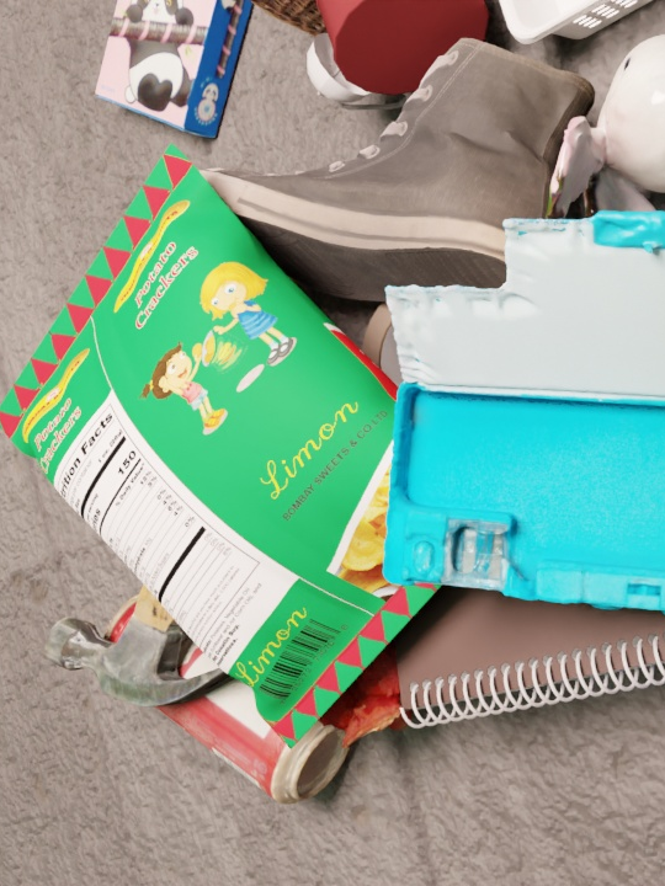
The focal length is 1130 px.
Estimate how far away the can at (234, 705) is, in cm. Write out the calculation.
Opposite edges: (107, 634), (335, 777)
True size ≈ 17.0 cm
Apparent size = √((335 − 107)² + (777 − 634)²) = 269 px
Depth = focal length × true size / apparent size = 1130 × 17.0 / 269 = 71.4 cm
